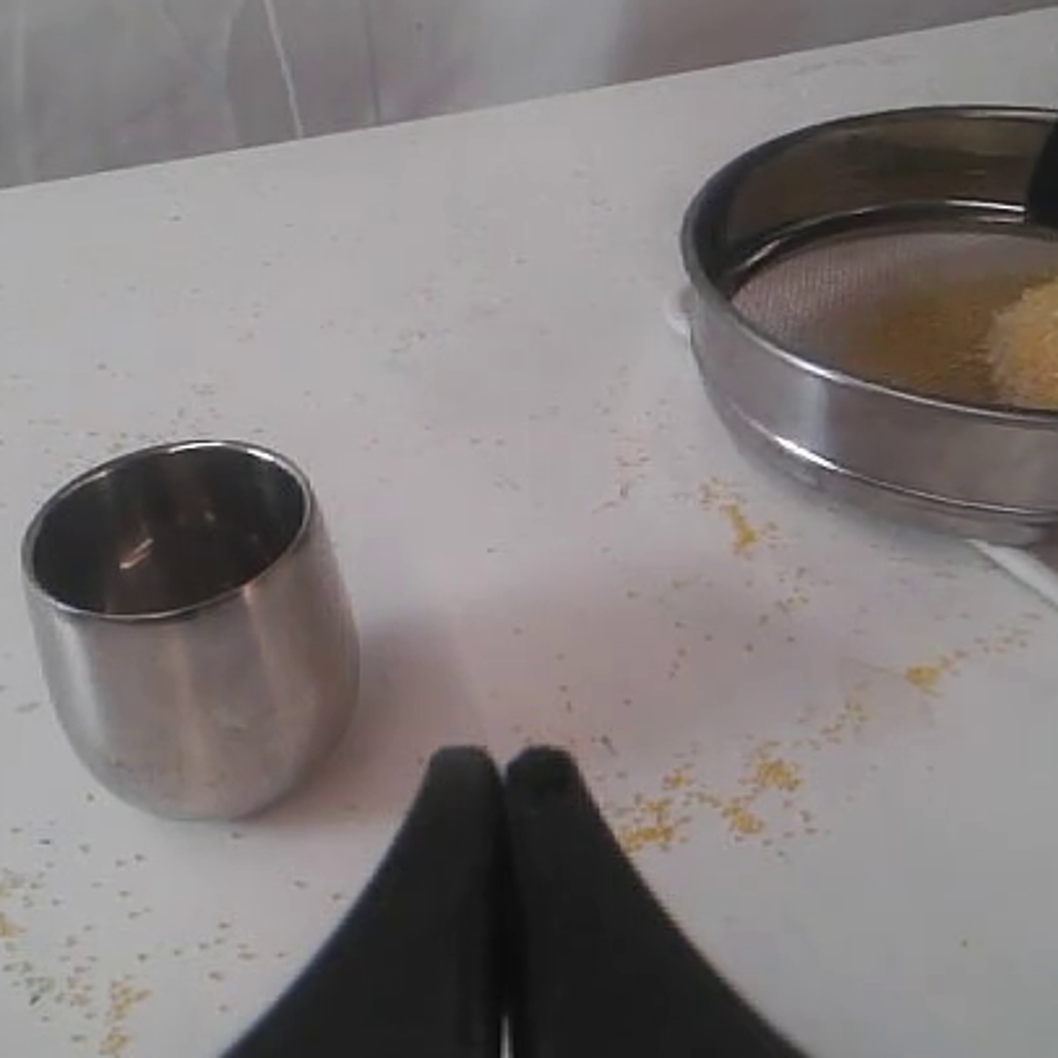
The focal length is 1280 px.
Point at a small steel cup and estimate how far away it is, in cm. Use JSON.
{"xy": [194, 626], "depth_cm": 26.4}
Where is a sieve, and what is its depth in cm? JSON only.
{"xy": [902, 428], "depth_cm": 34.8}
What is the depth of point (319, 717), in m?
0.298
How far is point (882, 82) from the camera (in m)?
0.696
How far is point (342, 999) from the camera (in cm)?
7.7
